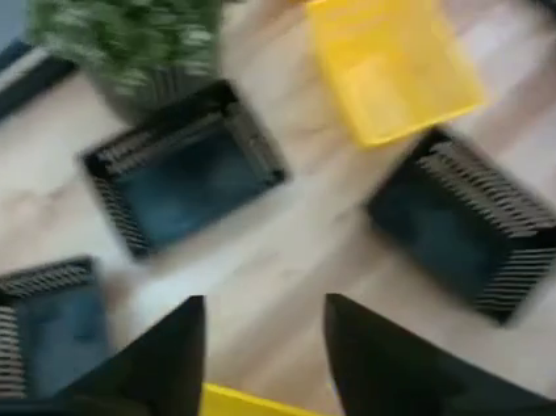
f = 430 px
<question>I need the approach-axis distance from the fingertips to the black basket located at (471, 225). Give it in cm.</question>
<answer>29.6 cm</answer>
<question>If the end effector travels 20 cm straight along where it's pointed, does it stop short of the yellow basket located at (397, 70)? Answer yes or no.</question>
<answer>Yes</answer>
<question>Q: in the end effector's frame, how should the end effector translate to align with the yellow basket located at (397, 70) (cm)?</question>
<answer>17.0 cm right / 7.2 cm up</answer>
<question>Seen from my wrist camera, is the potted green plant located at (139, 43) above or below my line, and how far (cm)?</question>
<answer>8.2 cm up</answer>
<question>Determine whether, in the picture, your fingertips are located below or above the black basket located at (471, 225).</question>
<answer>Below</answer>
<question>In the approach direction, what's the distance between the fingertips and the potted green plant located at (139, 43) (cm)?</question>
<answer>21.1 cm</answer>
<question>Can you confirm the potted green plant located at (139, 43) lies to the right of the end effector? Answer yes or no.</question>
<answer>No</answer>
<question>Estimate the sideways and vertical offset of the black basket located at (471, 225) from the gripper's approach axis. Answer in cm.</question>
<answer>22.9 cm right / 7.1 cm down</answer>
